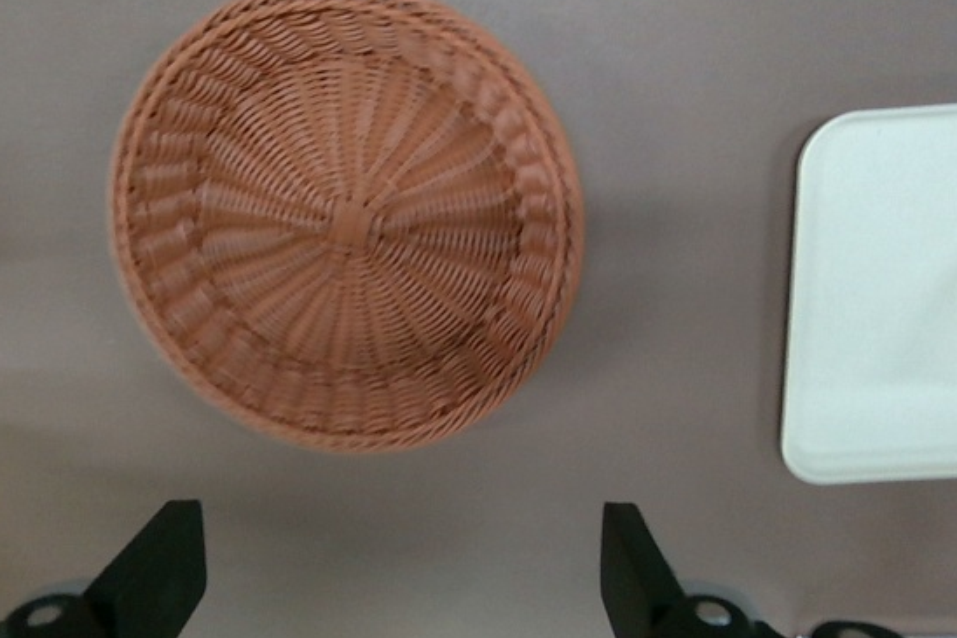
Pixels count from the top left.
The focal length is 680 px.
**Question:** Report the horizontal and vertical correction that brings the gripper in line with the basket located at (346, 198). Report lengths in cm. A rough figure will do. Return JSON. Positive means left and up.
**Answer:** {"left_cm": 6, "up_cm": 7}

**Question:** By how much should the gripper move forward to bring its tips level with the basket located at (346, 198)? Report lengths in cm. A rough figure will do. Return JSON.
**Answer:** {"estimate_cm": 30}

